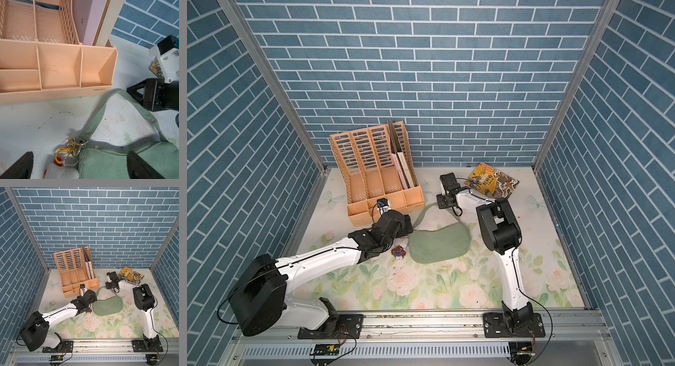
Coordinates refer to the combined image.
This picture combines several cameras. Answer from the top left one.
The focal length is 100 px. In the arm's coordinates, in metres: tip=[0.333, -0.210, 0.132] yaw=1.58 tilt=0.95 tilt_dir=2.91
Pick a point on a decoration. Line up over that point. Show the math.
Decoration: pixel (62, 172)
Where the gripper would land: (61, 148)
Offset right in the image ≈ 0.001 m
Offset up in the image ≈ -0.033 m
Image right, in the arm's axes = (cos(yaw), sin(yaw)) = (cos(1.58), sin(1.58)) = (-0.009, 1.000)
Image up, in the arm's axes = (-sin(yaw), cos(yaw)) = (-1.000, -0.009)
Move = offset right × image right + offset up × image up = 0.001 × (-0.009, 1.000) + (-0.033) × (-1.000, -0.009) = (0.033, 0.001) m
Goal = tip + move = (0.333, -0.210) + (0.033, 0.001) = (0.366, -0.209) m
Distance to move = √(0.033² + 0.001²) = 0.033 m
Lined up before the move (within 0.02 m)? 0.033 ≥ 0.02, so no
